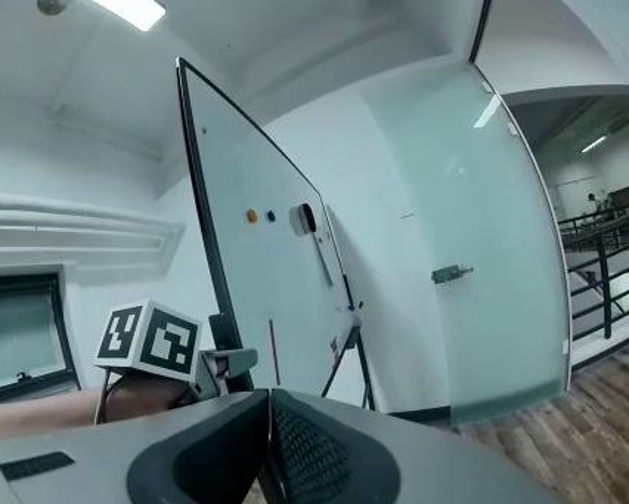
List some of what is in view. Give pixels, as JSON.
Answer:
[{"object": "ceiling lamp", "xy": [121, 0]}]

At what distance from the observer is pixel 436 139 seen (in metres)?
1.335

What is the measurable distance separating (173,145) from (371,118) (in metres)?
2.157

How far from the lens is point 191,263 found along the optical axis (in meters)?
1.943

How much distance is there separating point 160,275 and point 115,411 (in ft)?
7.813

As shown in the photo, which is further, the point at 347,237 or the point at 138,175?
the point at 138,175

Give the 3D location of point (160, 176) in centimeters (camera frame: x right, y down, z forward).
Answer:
(-180.3, -97.1, 224.5)

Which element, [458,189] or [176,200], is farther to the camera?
[176,200]

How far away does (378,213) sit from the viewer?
1.453 metres

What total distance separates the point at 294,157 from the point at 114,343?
171.0 centimetres

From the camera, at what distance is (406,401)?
1338mm

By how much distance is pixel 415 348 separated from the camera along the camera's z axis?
134.5 cm

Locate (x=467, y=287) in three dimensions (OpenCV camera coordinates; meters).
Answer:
(0.934, 0.189, 1.261)

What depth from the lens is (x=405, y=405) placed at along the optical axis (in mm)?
1341

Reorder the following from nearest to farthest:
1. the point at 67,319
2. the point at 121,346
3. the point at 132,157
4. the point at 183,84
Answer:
the point at 121,346, the point at 183,84, the point at 67,319, the point at 132,157

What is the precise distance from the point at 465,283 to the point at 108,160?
3208 millimetres

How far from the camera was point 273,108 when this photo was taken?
181.4 cm

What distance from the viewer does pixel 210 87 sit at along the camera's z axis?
0.460 m
